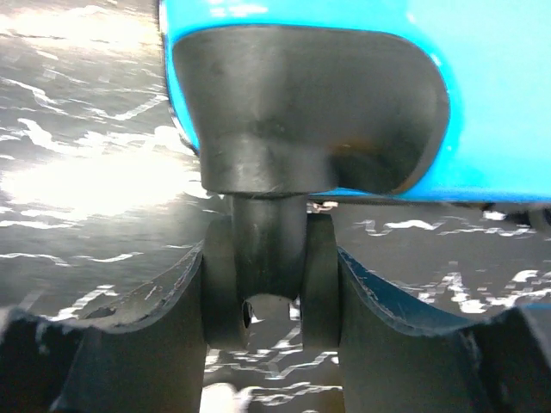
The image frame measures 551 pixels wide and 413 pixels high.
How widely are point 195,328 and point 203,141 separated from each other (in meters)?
0.050

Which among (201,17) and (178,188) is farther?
(178,188)

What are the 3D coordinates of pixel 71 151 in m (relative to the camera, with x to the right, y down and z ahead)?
(-0.171, -0.048, 0.274)

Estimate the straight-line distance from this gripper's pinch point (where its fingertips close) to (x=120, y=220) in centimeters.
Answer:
19.5

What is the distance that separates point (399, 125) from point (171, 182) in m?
0.237

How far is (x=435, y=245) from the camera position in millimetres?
357

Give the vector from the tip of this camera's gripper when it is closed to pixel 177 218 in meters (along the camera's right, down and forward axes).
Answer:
(-0.088, -0.012, 0.150)

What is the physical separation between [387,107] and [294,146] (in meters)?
0.028

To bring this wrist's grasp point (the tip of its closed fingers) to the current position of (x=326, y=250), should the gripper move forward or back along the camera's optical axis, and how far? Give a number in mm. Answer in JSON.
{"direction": "back", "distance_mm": 34}

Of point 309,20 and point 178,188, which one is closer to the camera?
point 309,20

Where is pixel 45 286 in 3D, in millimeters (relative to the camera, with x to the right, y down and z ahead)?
(-199, 65, 284)

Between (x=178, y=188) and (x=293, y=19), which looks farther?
(x=178, y=188)

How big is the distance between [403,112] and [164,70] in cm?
24.7

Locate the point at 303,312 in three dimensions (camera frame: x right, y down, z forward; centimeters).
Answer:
(0.8, 3.3, 10.8)

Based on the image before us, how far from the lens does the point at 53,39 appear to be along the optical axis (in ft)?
0.856

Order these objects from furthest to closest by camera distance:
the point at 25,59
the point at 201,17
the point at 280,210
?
the point at 25,59, the point at 280,210, the point at 201,17

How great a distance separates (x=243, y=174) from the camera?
8.8cm

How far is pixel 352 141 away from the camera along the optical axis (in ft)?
0.313

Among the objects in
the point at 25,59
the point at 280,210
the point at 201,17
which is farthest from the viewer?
the point at 25,59

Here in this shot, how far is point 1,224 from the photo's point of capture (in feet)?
0.889

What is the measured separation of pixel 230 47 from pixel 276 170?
0.031m

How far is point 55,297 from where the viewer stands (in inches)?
11.29

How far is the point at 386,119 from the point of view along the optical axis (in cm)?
9.2

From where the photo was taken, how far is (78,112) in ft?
0.890

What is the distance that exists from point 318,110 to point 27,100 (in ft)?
0.919

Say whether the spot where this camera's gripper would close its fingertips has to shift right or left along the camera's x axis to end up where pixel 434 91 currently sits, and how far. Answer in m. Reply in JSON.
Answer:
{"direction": "right", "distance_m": 0.043}

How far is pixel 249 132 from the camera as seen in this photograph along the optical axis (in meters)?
0.086
